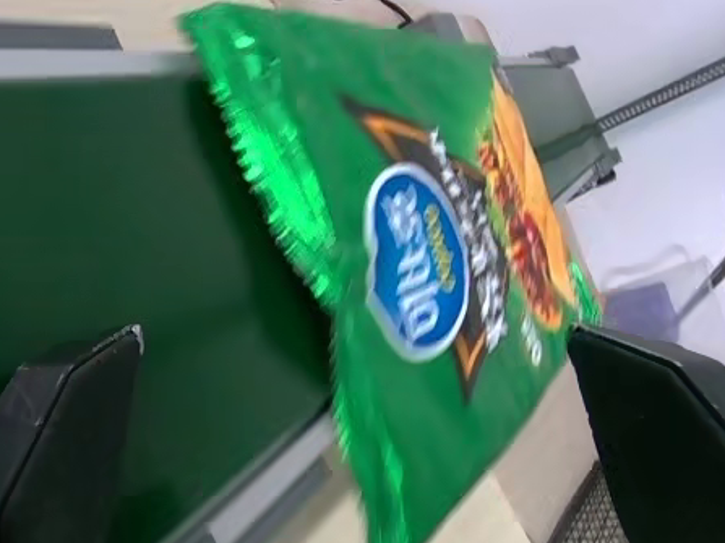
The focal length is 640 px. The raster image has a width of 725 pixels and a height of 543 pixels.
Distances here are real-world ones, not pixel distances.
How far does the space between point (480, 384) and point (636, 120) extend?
77.7 centimetres

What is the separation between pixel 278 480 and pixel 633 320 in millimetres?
511

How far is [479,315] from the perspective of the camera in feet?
0.577

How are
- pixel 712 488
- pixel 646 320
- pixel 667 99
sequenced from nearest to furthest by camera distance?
1. pixel 712 488
2. pixel 646 320
3. pixel 667 99

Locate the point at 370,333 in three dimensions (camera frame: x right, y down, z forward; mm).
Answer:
(1, 13, 135)

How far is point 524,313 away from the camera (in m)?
0.200

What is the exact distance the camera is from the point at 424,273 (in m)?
0.158

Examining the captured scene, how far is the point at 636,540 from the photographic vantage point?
0.284 feet

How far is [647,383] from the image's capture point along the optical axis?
3.39 inches

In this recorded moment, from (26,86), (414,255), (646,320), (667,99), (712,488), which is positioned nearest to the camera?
(712,488)

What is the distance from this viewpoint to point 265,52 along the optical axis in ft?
0.468

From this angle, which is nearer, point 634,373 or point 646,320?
point 634,373

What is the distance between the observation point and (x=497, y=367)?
0.581 feet

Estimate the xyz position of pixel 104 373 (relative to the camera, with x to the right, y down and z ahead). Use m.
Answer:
(-0.034, 0.013, 0.081)

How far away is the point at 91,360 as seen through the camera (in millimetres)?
78

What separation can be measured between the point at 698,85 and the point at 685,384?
848 millimetres

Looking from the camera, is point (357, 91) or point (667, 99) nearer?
point (357, 91)

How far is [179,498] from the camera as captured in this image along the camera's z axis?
10.2 cm

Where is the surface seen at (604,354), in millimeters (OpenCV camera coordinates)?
(36, 13, 99)

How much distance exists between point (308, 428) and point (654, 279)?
0.510 meters

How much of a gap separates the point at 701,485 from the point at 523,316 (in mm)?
126

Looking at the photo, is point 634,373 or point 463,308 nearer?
point 634,373
